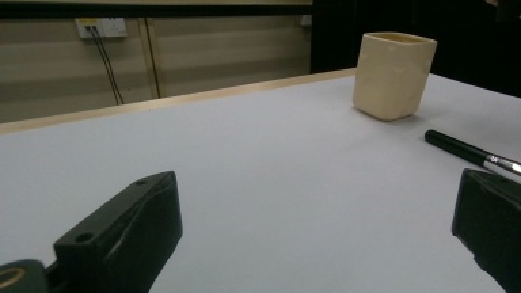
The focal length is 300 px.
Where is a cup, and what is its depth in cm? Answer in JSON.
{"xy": [396, 53], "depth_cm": 37.0}
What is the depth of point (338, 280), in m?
0.197
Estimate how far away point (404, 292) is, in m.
0.192
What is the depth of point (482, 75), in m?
0.866
